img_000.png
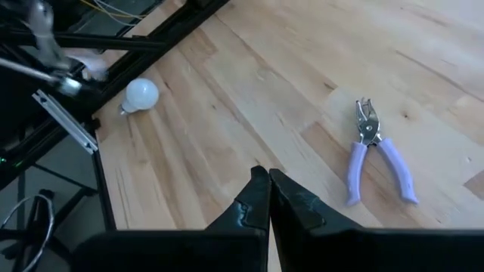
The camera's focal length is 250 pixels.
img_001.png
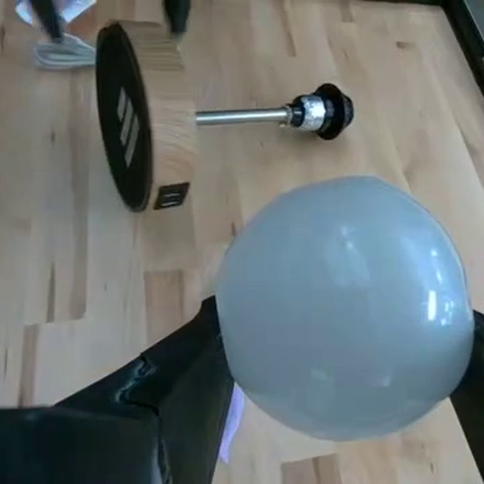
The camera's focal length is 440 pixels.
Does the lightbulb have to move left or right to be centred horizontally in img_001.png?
left

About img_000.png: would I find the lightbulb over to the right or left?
left

